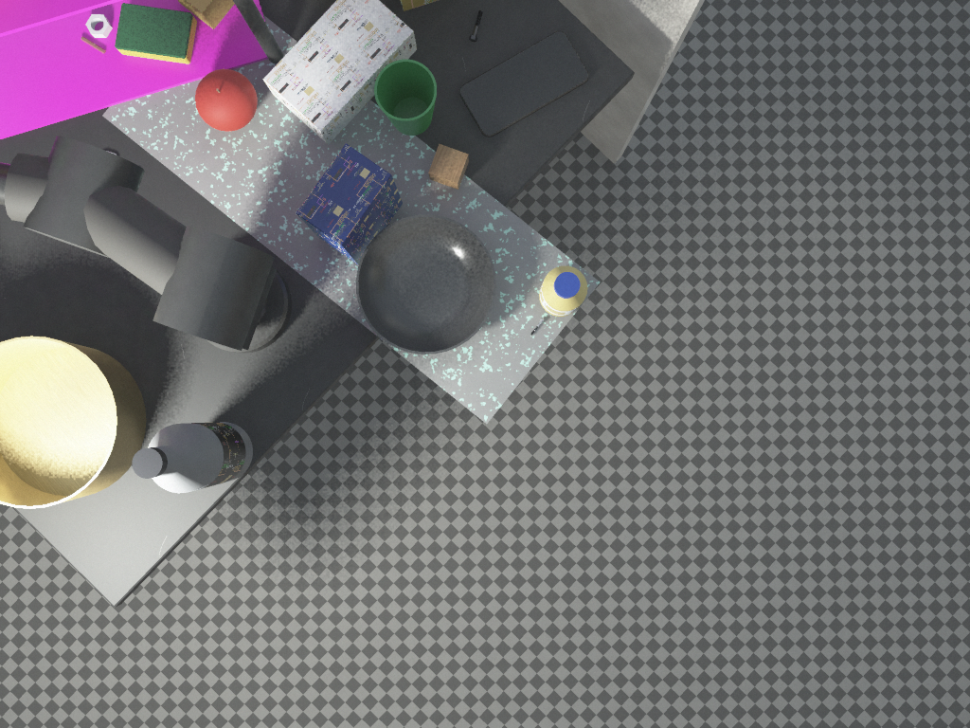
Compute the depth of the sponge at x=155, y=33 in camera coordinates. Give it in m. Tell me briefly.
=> About 1.33 metres from the camera.
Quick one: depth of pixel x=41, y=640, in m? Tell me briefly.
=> Close to 2.02 metres.
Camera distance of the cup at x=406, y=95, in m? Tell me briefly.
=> Maybe 1.35 metres.
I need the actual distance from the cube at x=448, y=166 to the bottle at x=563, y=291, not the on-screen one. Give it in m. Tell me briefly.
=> Estimated: 0.23 metres.
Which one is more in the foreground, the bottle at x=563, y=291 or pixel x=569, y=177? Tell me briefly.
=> That's the bottle at x=563, y=291.
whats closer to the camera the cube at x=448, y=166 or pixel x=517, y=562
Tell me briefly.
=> Should be the cube at x=448, y=166.
